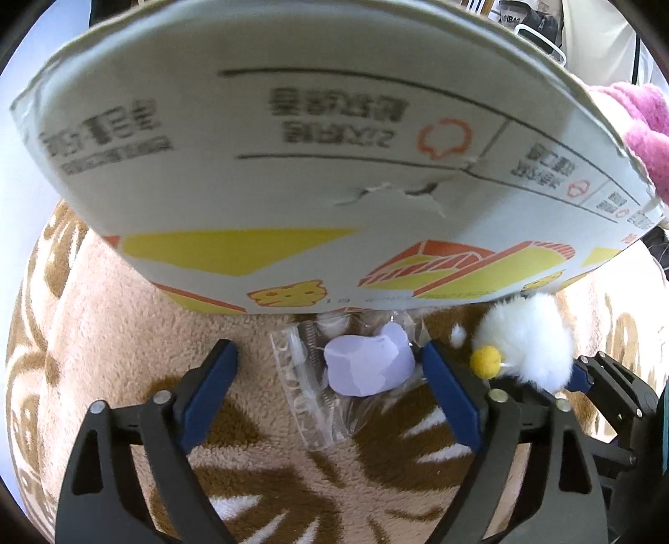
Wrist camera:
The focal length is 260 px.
**Question:** Give me the range from the camera to the surface at (458, 404). In cm, please. Just the number.
**Answer:** 7.3

**Question:** Give me the range from the camera to the surface at (335, 282). In cm, please. Just the number.
**Answer:** 7.2

**Question:** Give me the range from the camera to the surface at (254, 487). In cm, please. Just the number.
**Answer:** 8.6

**Question:** Give me the range from the camera to the surface at (414, 452). In cm, please. Just the number.
**Answer:** 10.1

**Question:** Give me the range from the camera to the surface at (389, 391). In cm, please. Just the number.
**Answer:** 11.2

**Question:** Give me the range from the camera to the surface at (458, 450). In cm, please. Just the number.
**Answer:** 10.3

**Question:** Are the camera and the surface at (126, 237) separated by more than 1.7 centimetres? (yes/no)
**Answer:** Yes.

**Question:** How far does the surface at (254, 487) sit from the surface at (458, 450) in cm? Just the number.
**Answer:** 10.7

